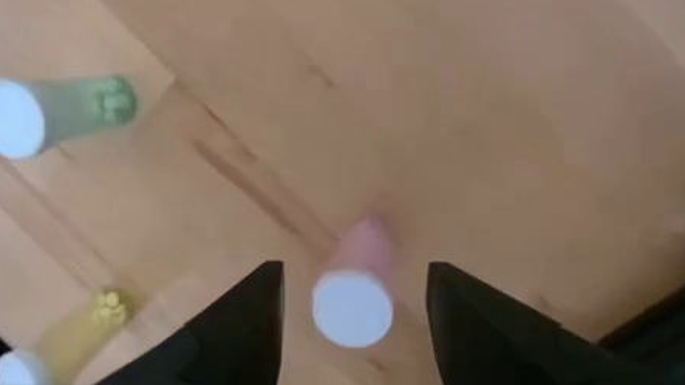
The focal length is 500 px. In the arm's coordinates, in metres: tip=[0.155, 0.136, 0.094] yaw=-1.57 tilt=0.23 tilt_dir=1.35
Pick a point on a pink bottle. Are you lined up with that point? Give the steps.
Pink bottle: pixel (353, 310)
Where the gripper would land: (398, 162)
Gap right in the picture ~ -0.008 m
Gap up in the picture ~ -0.035 m
Picture right, in the arm's axes = (cos(yaw), sin(yaw)) = (cos(-1.57), sin(-1.57)) = (0.001, -1.000)
Picture up, in the arm's axes = (-sin(yaw), cos(yaw)) = (1.000, 0.001)
Move = gap right * picture right + gap up * picture up = -0.008 * (0.001, -1.000) + (-0.035) * (1.000, 0.001) = (-0.035, 0.008) m
New position = tip + move = (0.155, 0.136) + (-0.035, 0.008) = (0.120, 0.144) m
Length of the move = sqrt((-0.035)**2 + 0.008**2) = 0.036 m
Lined up (within 0.02 m)? 0.036 >= 0.02, so no
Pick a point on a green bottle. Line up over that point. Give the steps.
Green bottle: pixel (39, 113)
Where the gripper would land: (398, 162)
Gap right in the picture ~ -0.115 m
Gap up in the picture ~ 0.026 m
Picture right, in the arm's axes = (cos(yaw), sin(yaw)) = (cos(-1.57), sin(-1.57)) = (0.001, -1.000)
Picture up, in the arm's axes = (-sin(yaw), cos(yaw)) = (1.000, 0.001)
Move = gap right * picture right + gap up * picture up = -0.115 * (0.001, -1.000) + 0.026 * (1.000, 0.001) = (0.026, 0.115) m
New position = tip + move = (0.155, 0.136) + (0.026, 0.115) = (0.181, 0.251) m
Length of the move = sqrt(0.026**2 + 0.115**2) = 0.118 m
Lined up before the move (within 0.02 m)? 0.118 >= 0.02, so no
